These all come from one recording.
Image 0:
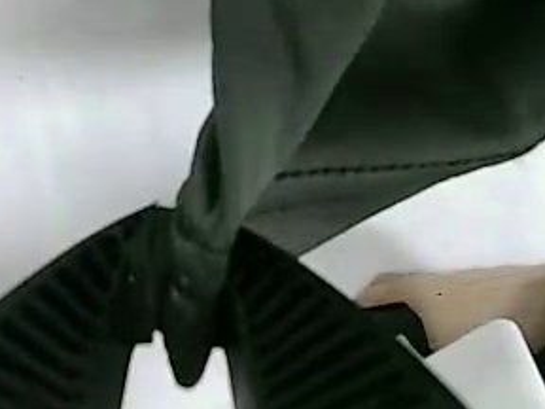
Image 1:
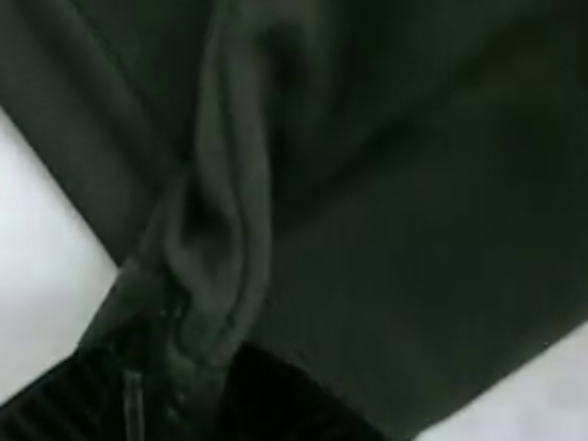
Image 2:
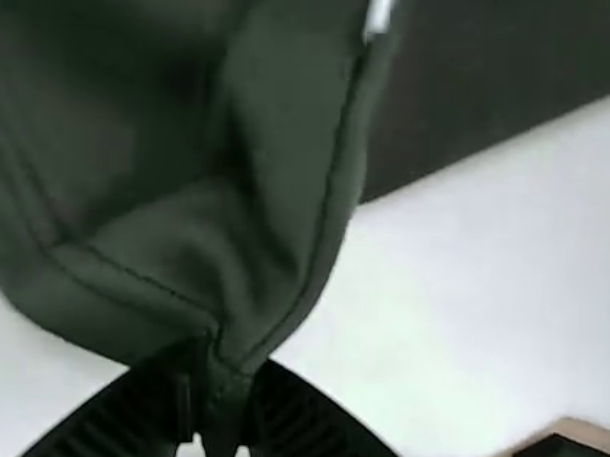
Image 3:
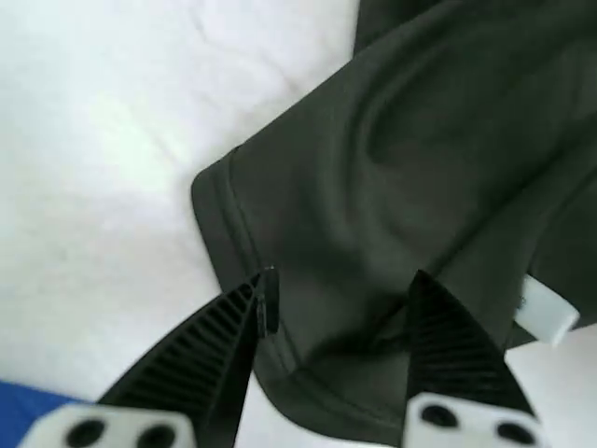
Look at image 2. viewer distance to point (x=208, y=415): 5 inches
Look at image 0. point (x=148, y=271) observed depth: 5 inches
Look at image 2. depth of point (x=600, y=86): 6 inches
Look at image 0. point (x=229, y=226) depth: 5 inches
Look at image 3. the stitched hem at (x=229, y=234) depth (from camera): 6 inches
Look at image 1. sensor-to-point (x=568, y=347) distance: 5 inches
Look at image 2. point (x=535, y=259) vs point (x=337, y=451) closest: Point (x=337, y=451)
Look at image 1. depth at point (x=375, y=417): 5 inches
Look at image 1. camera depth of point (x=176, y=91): 5 inches
